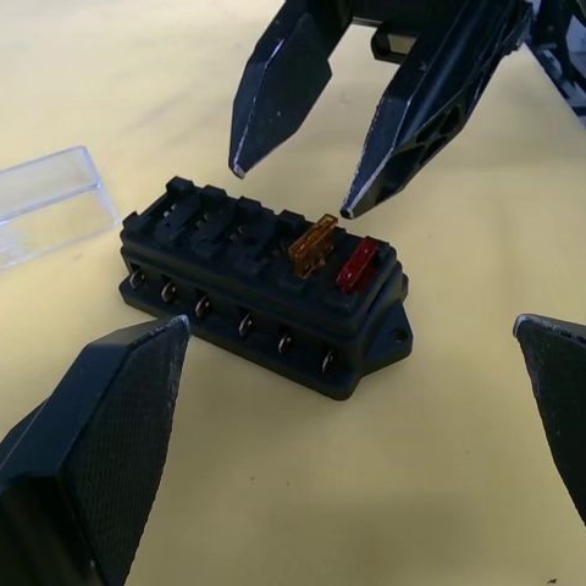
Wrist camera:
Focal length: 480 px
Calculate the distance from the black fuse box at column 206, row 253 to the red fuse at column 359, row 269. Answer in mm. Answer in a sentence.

Taking depth into account, the black fuse box at column 206, row 253 and the red fuse at column 359, row 269 are 49 mm apart.

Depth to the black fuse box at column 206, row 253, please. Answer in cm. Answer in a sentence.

The black fuse box at column 206, row 253 lies at roughly 15.1 cm from the camera.

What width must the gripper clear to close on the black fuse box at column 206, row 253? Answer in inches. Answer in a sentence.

Side to side, the width of the black fuse box at column 206, row 253 is about 1.9 in.

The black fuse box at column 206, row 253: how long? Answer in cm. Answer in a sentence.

Measured end to end, the black fuse box at column 206, row 253 is approximately 10.5 cm.

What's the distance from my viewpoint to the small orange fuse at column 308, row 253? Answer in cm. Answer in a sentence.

Along the camera's viewing axis, the small orange fuse at column 308, row 253 is 14.0 cm out.

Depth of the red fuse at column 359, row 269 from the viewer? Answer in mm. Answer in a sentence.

The distance from the camera to the red fuse at column 359, row 269 is 137 mm.

